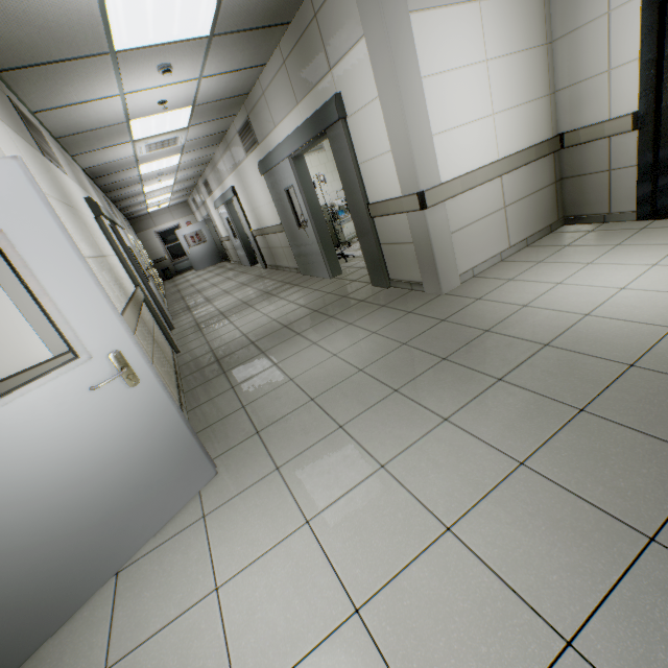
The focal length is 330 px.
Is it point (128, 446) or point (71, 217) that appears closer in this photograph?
point (128, 446)

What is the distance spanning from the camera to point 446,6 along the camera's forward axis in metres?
3.12

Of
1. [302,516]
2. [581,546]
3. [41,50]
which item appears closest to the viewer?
[581,546]

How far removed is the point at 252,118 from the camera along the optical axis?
19.9ft

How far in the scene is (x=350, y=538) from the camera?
1.59 metres

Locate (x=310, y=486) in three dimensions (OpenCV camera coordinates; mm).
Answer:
(-137, 891, 1947)

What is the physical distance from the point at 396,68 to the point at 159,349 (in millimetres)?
3729

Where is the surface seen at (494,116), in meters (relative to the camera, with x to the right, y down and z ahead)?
(1.75, -2.38, 3.66)

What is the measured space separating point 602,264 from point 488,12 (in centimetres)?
276

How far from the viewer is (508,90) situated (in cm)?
367

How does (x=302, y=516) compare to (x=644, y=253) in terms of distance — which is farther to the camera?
(x=644, y=253)

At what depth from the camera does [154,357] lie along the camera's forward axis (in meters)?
3.29

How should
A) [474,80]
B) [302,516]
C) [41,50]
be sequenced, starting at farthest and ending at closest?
[474,80] → [41,50] → [302,516]

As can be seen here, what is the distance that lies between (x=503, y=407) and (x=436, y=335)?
1.12 m

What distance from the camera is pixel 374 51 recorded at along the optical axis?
308cm

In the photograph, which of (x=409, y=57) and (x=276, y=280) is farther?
(x=276, y=280)

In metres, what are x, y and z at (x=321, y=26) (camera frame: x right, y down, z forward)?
(-0.13, -3.25, 3.53)

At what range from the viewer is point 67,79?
341 centimetres

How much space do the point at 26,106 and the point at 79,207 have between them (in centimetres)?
122

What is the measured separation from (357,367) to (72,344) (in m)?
2.03

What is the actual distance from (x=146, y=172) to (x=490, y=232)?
27.7 ft

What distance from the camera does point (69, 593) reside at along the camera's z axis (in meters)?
1.66

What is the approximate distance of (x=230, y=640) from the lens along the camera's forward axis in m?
1.37
